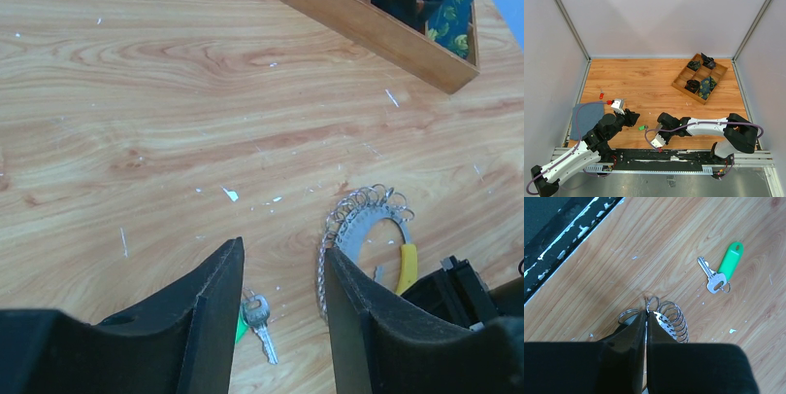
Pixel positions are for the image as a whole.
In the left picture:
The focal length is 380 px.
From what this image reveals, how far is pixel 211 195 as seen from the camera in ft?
1.044

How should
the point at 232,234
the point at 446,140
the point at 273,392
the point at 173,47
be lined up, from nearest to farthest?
the point at 273,392 < the point at 232,234 < the point at 173,47 < the point at 446,140

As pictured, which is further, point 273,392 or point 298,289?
point 298,289

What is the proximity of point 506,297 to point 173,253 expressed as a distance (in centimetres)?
22.9

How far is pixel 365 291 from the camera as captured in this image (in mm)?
94

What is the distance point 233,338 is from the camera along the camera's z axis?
12.9cm

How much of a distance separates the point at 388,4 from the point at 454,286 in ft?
1.104

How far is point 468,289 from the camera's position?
0.233 metres

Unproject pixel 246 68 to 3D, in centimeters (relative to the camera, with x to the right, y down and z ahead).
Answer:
(-1.5, -12.8, 38.4)

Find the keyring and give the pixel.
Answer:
(355, 207)

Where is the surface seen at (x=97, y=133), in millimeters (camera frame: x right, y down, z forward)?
(-128, -49, 302)

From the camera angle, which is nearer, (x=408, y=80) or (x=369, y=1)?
(x=369, y=1)

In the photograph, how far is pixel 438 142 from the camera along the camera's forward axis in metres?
0.458

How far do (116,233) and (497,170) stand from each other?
470 millimetres

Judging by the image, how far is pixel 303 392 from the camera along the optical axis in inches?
11.18

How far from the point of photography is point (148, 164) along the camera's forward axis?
0.308 meters

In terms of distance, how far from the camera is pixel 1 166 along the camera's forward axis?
268mm

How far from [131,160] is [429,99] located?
379mm
